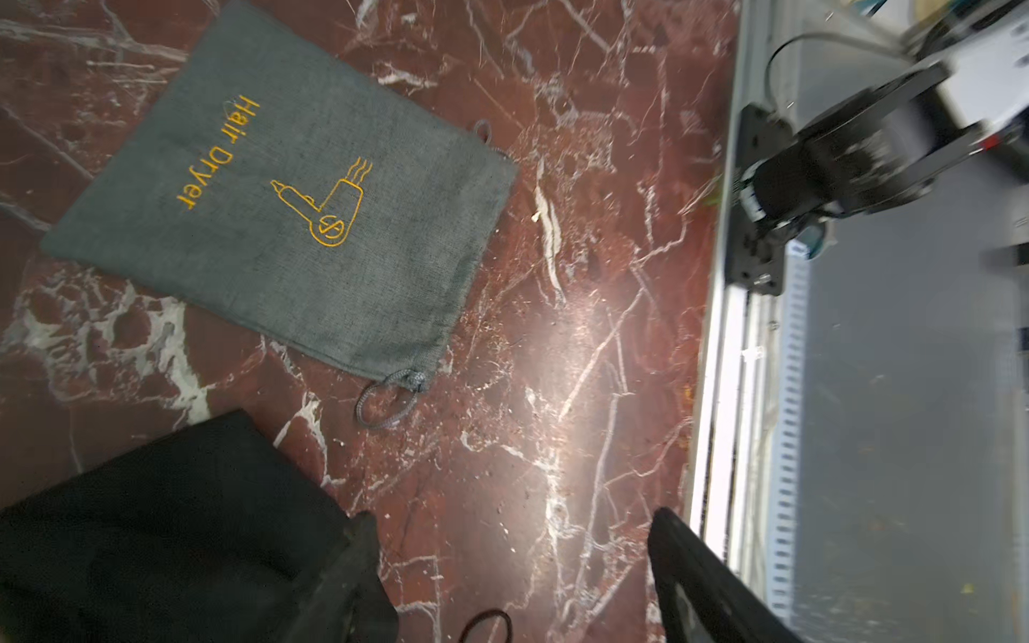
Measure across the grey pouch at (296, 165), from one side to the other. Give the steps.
Actual size ≈ 20.7 cm
Edges: (233, 321), (339, 61)
Size in pixels = √((339 - 233)² + (321 - 61)²) = 281 px
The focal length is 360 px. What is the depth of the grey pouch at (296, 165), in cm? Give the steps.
Depth = focal length · actual size / size in pixels = 360 · 20.7 / 281 = 26.5 cm
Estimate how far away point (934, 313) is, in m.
0.460
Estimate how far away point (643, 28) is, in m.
0.387
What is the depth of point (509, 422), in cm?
30.3
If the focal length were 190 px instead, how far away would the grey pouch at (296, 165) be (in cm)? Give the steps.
Depth = focal length · actual size / size in pixels = 190 · 20.7 / 281 = 14.0 cm
